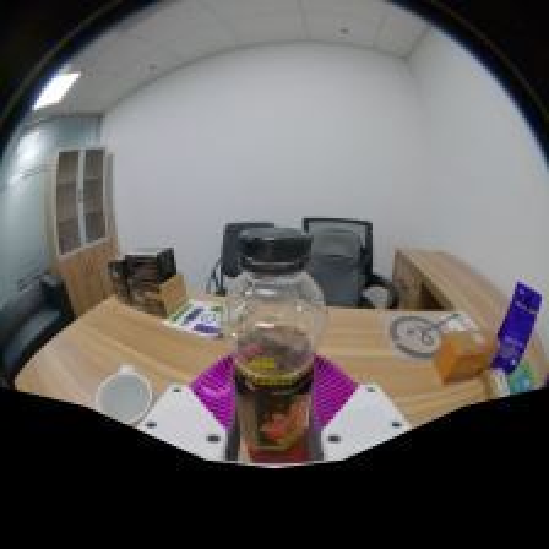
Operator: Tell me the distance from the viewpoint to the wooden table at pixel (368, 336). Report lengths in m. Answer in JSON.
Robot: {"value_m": 0.425}
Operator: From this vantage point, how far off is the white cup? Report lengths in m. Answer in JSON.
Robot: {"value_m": 0.199}
